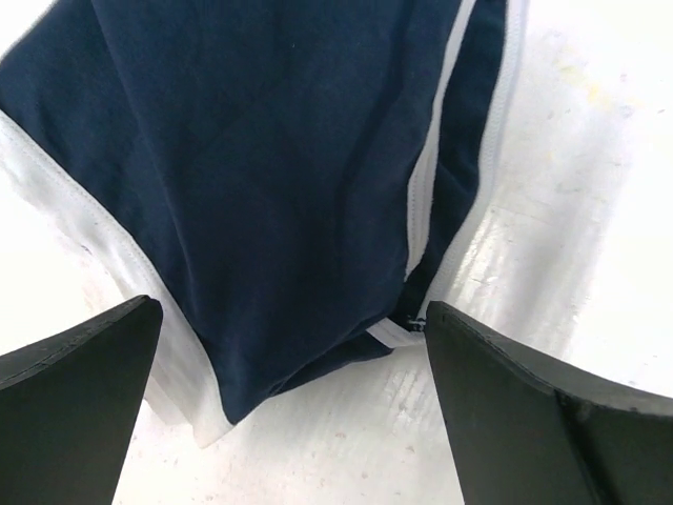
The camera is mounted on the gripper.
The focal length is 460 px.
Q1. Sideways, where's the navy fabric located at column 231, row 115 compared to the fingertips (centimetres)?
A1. left 1.8 cm

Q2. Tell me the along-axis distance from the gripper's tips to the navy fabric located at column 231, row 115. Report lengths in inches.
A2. 1.5 in

